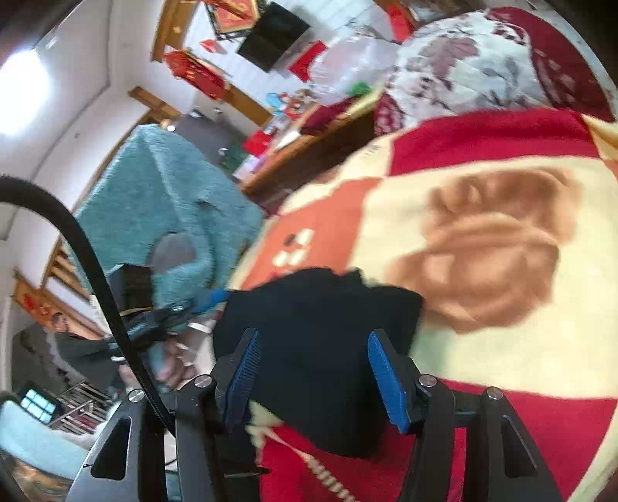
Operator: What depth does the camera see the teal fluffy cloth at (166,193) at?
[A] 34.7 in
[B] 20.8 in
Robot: B
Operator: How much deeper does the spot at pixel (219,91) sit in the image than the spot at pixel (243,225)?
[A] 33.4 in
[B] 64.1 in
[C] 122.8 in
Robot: B
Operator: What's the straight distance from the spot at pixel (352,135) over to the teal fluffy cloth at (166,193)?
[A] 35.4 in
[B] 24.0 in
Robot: B
